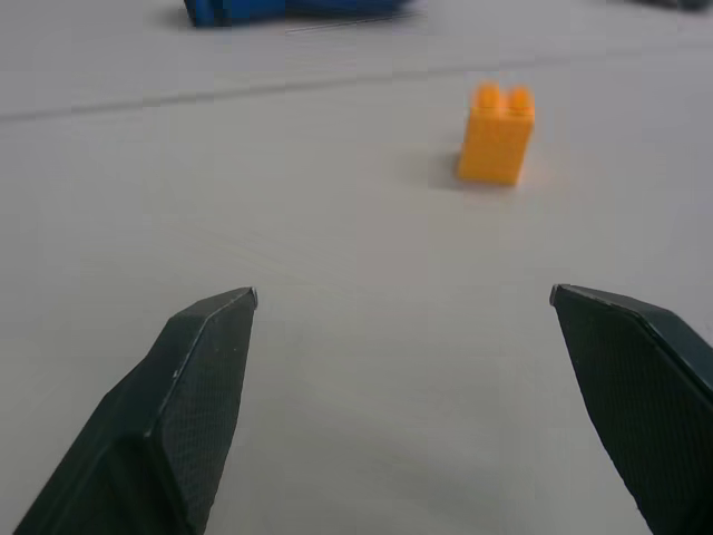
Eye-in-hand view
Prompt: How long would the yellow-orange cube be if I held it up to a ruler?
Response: 4.6 centimetres

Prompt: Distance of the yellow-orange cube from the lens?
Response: 21.1 centimetres

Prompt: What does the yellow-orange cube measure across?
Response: 3.1 centimetres

